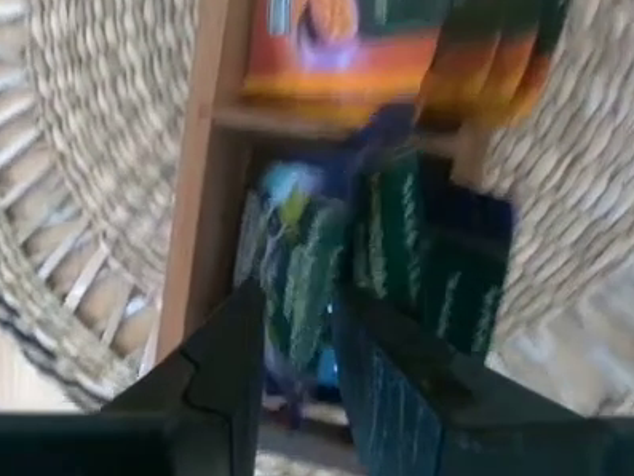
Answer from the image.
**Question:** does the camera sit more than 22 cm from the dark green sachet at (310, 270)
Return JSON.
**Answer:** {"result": false}

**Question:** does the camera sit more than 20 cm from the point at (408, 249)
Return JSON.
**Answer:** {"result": false}

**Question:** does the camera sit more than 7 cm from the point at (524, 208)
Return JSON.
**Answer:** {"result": true}

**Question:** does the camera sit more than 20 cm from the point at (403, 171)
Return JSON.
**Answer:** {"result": false}

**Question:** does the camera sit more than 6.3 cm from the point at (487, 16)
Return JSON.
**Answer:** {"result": true}

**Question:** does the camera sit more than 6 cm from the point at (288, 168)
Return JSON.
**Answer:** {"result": true}

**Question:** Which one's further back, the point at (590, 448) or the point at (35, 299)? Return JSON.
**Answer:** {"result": "point at (35, 299)"}

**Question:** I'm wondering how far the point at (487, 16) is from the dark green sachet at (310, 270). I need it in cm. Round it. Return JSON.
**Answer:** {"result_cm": 6}

